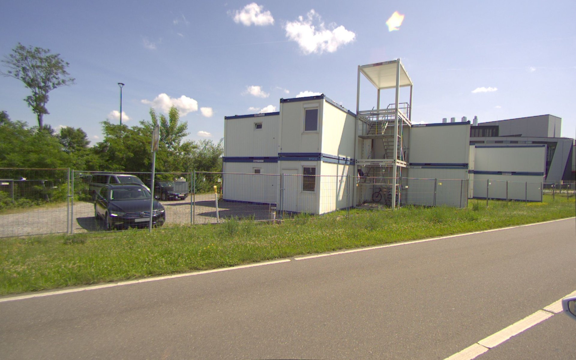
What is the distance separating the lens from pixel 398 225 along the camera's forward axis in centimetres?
869

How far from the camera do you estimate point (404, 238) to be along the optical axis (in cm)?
771

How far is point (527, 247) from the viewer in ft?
22.3

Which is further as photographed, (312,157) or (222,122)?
(222,122)

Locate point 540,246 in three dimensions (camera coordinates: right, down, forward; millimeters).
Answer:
(5971, 1465, 7054)

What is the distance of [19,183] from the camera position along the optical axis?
1925 cm

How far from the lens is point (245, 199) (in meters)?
19.4

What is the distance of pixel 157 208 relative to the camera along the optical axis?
35.3 ft

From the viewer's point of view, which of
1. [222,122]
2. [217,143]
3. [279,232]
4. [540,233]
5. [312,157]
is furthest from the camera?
[217,143]

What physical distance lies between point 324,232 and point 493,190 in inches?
1279

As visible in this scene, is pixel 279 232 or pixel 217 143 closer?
pixel 279 232

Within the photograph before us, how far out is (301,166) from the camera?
14.5 meters

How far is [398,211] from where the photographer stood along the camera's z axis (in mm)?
12139

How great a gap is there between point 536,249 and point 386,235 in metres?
3.26

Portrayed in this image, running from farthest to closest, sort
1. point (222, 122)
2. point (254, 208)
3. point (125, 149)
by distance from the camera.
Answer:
point (125, 149), point (222, 122), point (254, 208)

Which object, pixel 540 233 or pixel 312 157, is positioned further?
pixel 312 157

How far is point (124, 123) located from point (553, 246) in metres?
27.7

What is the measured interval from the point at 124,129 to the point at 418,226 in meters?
25.0

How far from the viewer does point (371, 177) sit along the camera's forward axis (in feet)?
63.0

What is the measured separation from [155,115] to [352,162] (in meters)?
19.6

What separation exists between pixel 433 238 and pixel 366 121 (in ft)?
37.3

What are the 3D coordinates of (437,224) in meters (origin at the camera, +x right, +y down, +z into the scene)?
(4.71, 1.29, 9.43)

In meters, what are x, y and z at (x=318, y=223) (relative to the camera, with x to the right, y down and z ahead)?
(0.87, 1.21, 9.08)
